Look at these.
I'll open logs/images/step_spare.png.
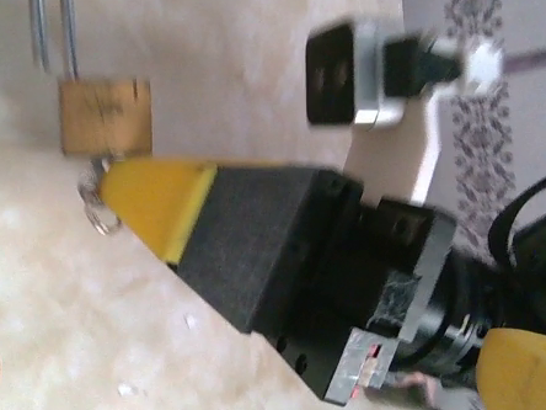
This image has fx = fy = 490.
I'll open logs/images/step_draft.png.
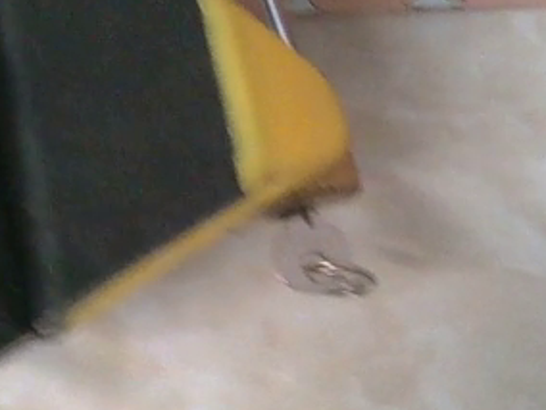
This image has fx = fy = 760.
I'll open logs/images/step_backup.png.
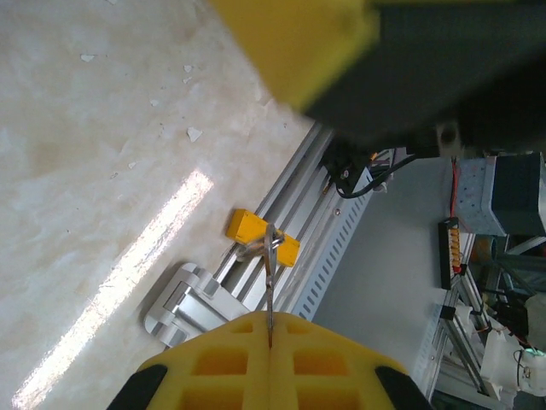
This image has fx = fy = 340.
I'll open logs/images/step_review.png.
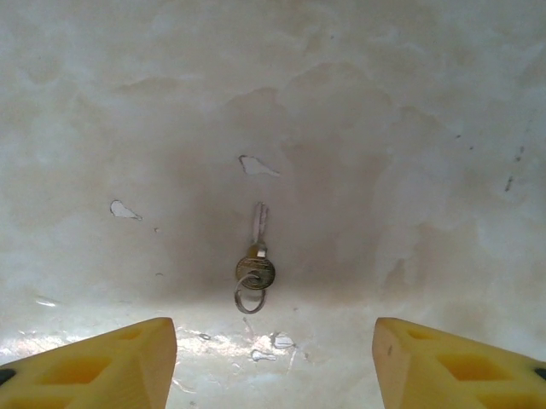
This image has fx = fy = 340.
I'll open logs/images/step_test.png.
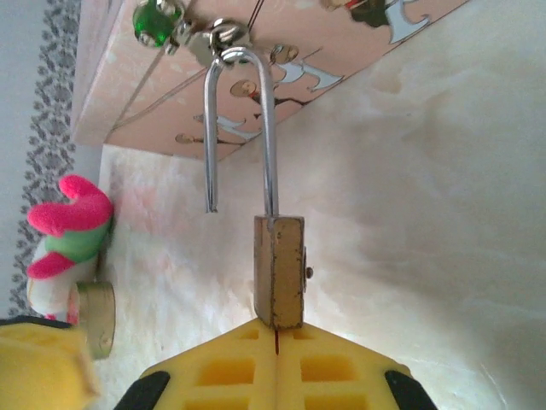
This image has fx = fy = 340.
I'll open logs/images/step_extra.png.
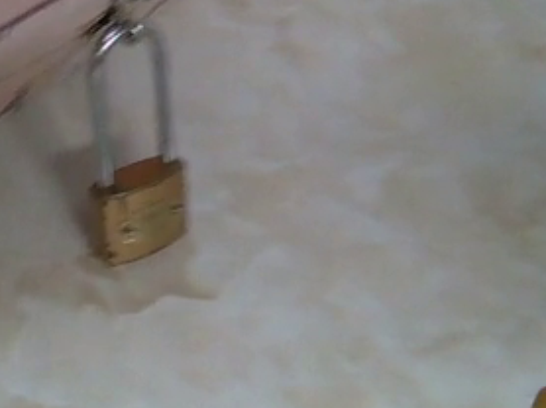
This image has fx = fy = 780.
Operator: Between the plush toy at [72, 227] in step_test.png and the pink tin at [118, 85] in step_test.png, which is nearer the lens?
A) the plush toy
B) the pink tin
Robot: B
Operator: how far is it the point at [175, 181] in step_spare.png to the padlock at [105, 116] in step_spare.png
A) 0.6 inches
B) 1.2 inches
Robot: B
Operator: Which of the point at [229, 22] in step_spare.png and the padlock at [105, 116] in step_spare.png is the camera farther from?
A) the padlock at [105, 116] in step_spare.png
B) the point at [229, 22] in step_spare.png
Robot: B
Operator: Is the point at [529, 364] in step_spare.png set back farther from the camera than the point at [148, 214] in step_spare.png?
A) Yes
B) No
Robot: B
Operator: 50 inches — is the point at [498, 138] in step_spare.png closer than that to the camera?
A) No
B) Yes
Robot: B
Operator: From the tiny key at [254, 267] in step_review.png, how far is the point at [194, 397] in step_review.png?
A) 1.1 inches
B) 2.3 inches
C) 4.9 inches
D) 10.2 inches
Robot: B
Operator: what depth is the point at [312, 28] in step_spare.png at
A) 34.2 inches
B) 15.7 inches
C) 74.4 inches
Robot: B
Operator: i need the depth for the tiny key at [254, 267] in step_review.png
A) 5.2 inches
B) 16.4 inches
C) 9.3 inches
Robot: A
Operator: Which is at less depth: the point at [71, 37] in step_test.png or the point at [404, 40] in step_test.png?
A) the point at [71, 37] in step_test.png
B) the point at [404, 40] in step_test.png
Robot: B
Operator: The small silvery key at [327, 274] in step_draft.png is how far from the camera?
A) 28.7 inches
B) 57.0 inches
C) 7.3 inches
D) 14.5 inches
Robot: C
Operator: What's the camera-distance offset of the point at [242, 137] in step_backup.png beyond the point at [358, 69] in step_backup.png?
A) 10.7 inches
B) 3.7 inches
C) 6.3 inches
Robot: A
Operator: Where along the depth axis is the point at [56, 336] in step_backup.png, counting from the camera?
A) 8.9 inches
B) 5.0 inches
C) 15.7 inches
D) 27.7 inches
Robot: A
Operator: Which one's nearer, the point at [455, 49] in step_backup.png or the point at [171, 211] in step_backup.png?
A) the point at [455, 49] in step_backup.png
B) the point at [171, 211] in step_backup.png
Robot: A
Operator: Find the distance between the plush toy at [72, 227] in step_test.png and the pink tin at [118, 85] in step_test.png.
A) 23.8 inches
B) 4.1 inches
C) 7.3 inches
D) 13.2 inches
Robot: D
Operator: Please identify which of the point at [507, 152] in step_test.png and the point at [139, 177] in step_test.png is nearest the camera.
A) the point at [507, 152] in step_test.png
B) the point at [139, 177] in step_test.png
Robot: A
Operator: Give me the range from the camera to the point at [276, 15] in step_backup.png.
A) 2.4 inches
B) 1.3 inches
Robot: A
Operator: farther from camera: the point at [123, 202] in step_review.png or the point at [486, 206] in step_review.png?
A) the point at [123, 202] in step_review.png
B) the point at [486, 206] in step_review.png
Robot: B
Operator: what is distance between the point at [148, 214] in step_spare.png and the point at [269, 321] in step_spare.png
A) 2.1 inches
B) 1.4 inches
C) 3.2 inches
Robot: A
